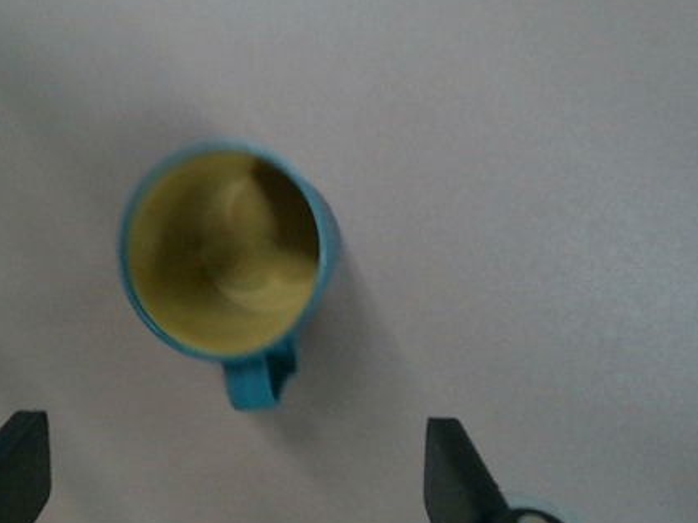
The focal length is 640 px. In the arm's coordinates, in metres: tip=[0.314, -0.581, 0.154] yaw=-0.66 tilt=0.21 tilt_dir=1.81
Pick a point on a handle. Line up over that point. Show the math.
Handle: pixel (258, 380)
Spot straight below the gripper: (311, 343)
Gap right in the image ≈ -0.012 m
Gap up in the image ≈ -0.001 m
Image right, in the arm's axes = (cos(yaw), sin(yaw)) = (cos(-0.66), sin(-0.66)) = (0.790, -0.613)
Image up, in the arm's axes = (-sin(yaw), cos(yaw)) = (0.613, 0.790)
Move = gap right · image right + gap up · image up = -0.012 · (0.790, -0.613) + (-0.001) · (0.613, 0.790) = (-0.010, 0.007) m
New position = tip + move = (0.314, -0.581) + (-0.010, 0.007) = (0.304, -0.574) m
Distance to move = √((-0.010)² + 0.007²) = 0.012 m
Already lined up (within 0.02 m)? 0.012 < 0.02, so yes
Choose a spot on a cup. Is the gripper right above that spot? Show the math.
Cup: pixel (228, 236)
Spot straight below the gripper: (311, 343)
Gap right in the image ≈ -0.042 m
Gap up in the image ≈ 0.055 m
Image right, in the arm's axes = (cos(yaw), sin(yaw)) = (cos(-0.66), sin(-0.66)) = (0.790, -0.613)
Image up, in the arm's axes = (-sin(yaw), cos(yaw)) = (0.613, 0.790)
Move = gap right · image right + gap up · image up = -0.042 · (0.790, -0.613) + 0.055 · (0.613, 0.790) = (0.001, 0.069) m
New position = tip + move = (0.314, -0.581) + (0.001, 0.069) = (0.315, -0.512) m
Distance to move = √(0.001² + 0.069²) = 0.069 m
Lined up (within 0.02 m)? 0.069 ≥ 0.02, so no
